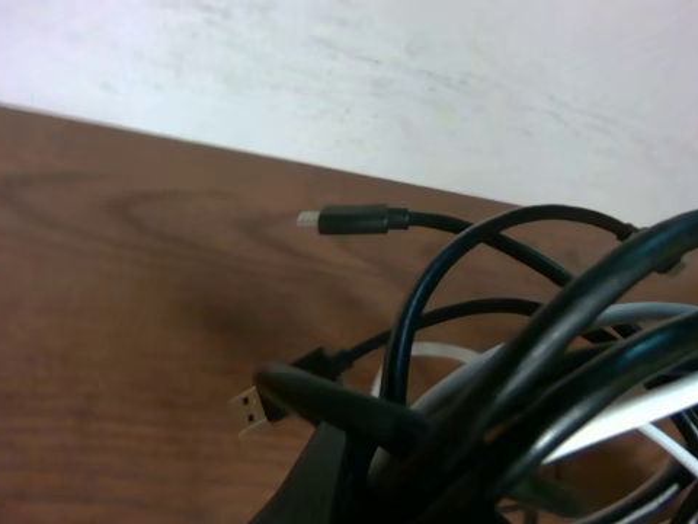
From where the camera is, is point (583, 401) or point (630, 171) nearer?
point (583, 401)

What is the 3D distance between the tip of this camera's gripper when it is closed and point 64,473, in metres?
0.284

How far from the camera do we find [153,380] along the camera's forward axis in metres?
0.345

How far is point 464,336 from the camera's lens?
0.484 metres

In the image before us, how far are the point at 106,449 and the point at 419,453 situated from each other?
0.995 feet

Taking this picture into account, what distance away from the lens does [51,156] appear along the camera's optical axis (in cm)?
42.6

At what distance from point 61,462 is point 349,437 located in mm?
295

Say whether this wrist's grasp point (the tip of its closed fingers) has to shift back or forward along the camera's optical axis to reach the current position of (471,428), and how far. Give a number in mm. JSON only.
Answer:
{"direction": "back", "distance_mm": 25}

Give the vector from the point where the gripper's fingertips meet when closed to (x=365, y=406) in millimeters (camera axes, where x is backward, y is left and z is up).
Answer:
(12, 3, 8)

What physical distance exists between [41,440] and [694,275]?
0.857 m

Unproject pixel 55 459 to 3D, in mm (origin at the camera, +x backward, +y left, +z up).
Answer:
(-299, 179, -121)

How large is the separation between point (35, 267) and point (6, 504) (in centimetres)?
16.3

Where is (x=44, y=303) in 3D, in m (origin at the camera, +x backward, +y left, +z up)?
(-0.351, 0.217, -0.030)

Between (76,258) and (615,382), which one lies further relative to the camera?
(76,258)

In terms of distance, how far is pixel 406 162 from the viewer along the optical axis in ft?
1.814

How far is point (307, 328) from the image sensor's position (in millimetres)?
415

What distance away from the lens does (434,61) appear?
451 millimetres

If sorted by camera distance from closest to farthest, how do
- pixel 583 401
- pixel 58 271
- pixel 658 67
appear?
1. pixel 583 401
2. pixel 58 271
3. pixel 658 67

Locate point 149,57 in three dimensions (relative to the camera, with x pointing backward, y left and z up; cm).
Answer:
(-41.9, 17.2, 17.7)

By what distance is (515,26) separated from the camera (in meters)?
0.431

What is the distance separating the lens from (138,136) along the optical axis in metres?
0.474

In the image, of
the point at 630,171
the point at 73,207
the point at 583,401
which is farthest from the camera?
the point at 630,171

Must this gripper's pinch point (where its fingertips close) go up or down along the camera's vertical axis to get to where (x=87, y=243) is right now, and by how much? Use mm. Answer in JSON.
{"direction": "up", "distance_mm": 48}

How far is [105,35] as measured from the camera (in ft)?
1.313

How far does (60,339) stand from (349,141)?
1.074 feet

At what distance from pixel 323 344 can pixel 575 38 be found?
38.1 cm

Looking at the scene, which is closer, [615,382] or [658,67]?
[615,382]
